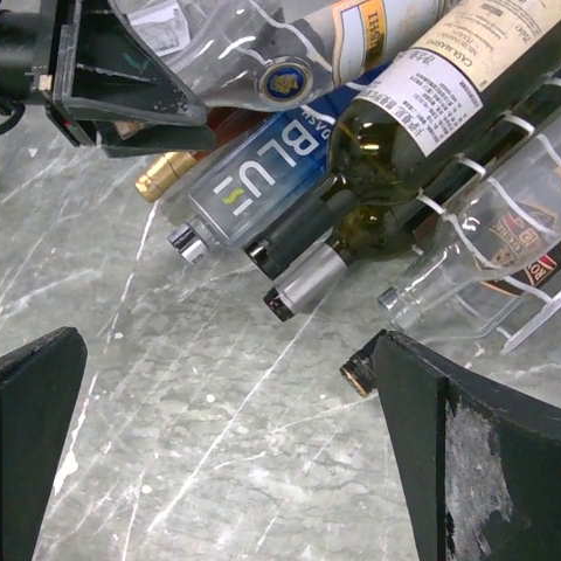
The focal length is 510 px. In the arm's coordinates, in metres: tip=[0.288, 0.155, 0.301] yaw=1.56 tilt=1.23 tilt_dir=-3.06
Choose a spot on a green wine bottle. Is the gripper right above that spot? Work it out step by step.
Green wine bottle: at (498, 43)
Where the gripper would land: (328, 419)
Gap right in the picture ~ 0.125 m
Gap up in the picture ~ 0.193 m
Picture right, in the arm's axes = (cos(yaw), sin(yaw)) = (cos(1.56), sin(1.56)) = (0.011, 1.000)
Picture up, in the arm's axes = (-sin(yaw), cos(yaw)) = (-1.000, 0.011)
Move = gap right * picture right + gap up * picture up = 0.125 * (0.011, 1.000) + 0.193 * (-1.000, 0.011) = (-0.192, 0.127) m
Target = tip + move = (0.288, 0.155) + (-0.192, 0.127) = (0.096, 0.282) m
Distance to move = sqrt((-0.192)**2 + 0.127**2) = 0.230 m
Lined up (within 0.02 m)? 0.230 >= 0.02, so no
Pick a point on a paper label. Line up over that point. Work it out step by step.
Paper label: at (422, 90)
Where the gripper would land: (328, 419)
Gap right in the picture ~ 0.080 m
Gap up in the picture ~ 0.168 m
Picture right, in the arm's axes = (cos(yaw), sin(yaw)) = (cos(1.56), sin(1.56)) = (0.011, 1.000)
Picture up, in the arm's axes = (-sin(yaw), cos(yaw)) = (-1.000, 0.011)
Move = gap right * picture right + gap up * picture up = 0.080 * (0.011, 1.000) + 0.168 * (-1.000, 0.011) = (-0.167, 0.082) m
Target = tip + move = (0.288, 0.155) + (-0.167, 0.082) = (0.121, 0.237) m
Distance to move = sqrt((-0.167)**2 + 0.082**2) = 0.186 m
Already lined up (within 0.02 m)? 0.186 >= 0.02, so no
